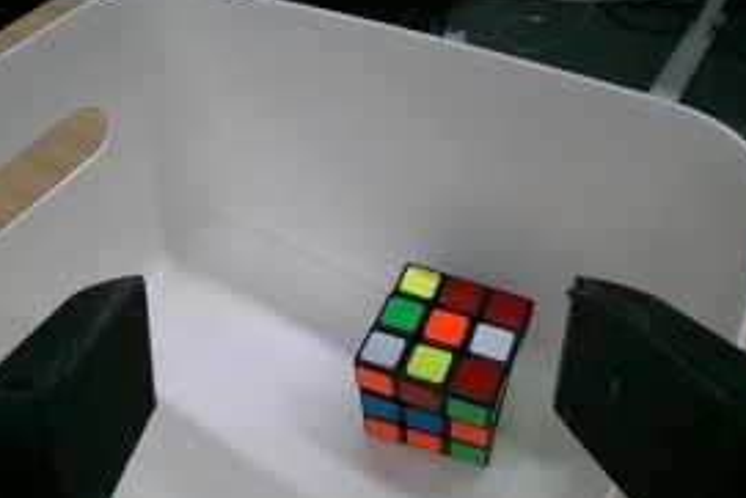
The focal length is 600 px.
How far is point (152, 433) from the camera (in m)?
0.286
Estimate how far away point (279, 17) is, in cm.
24.1
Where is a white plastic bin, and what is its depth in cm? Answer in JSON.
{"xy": [334, 149], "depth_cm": 27.6}
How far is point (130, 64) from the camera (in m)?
0.277
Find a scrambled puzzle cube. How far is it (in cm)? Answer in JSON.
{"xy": [436, 356], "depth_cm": 23.2}
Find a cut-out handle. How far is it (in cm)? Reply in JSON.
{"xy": [67, 147], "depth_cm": 43.3}
